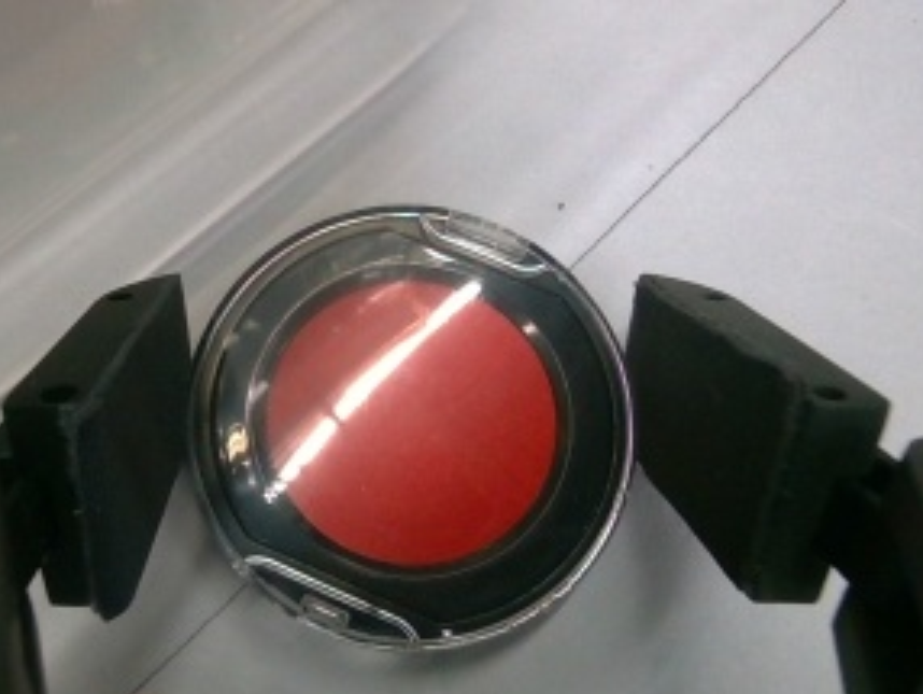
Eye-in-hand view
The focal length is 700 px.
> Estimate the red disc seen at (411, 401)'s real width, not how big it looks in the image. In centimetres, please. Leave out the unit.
3.7
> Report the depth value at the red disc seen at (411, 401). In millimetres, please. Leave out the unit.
97
